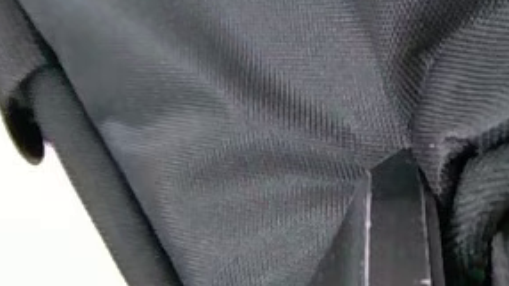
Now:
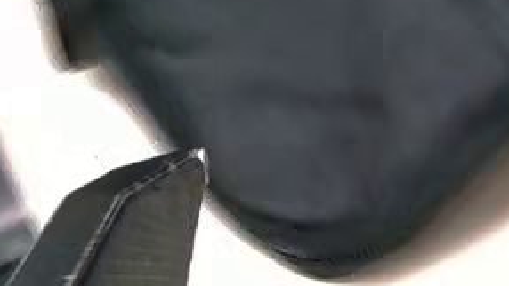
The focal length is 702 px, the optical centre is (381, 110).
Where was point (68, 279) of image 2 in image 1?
on the gripper
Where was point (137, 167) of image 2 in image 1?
on the gripper
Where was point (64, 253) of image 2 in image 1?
on the gripper
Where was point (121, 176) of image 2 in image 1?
on the gripper
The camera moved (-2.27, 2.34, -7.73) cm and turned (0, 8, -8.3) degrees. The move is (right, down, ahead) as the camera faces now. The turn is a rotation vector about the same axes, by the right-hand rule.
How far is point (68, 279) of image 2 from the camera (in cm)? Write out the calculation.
Match in image 1: it moves with the camera, so can't triangulate
Depth ≈ 6.4 cm
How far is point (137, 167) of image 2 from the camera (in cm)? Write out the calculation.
Match in image 1: it moves with the camera, so can't triangulate
Depth ≈ 8.8 cm
